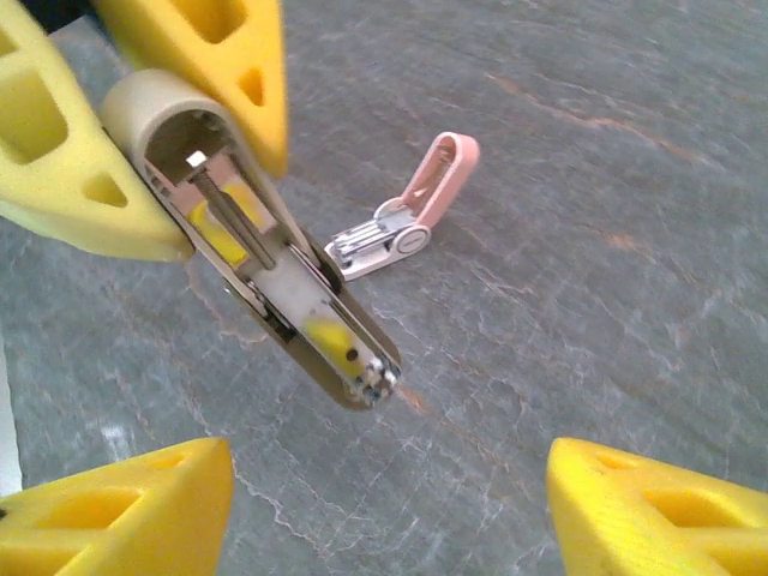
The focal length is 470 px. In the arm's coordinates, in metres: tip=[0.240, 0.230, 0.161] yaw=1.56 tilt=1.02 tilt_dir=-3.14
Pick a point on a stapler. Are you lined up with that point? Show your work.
Stapler: pixel (270, 282)
Where the gripper would land if lowered straight down: (397, 530)
Error right in the picture: about -0.031 m
Error up in the picture: about 0.046 m
Picture right, in the arm's axes = (cos(yaw), sin(yaw)) = (cos(1.56), sin(1.56)) = (0.011, 1.000)
Picture up, in the arm's axes = (-sin(yaw), cos(yaw)) = (-1.000, 0.011)
Move = error right * picture right + error up * picture up = -0.031 * (0.011, 1.000) + 0.046 * (-1.000, 0.011) = (-0.046, -0.030) m
Goal = tip + move = (0.240, 0.230) + (-0.046, -0.030) = (0.194, 0.200) m
Length of the move = sqrt((-0.046)^2 + (-0.030)^2) = 0.055 m
Lined up (within 0.02 m)? 0.055 >= 0.02, so no
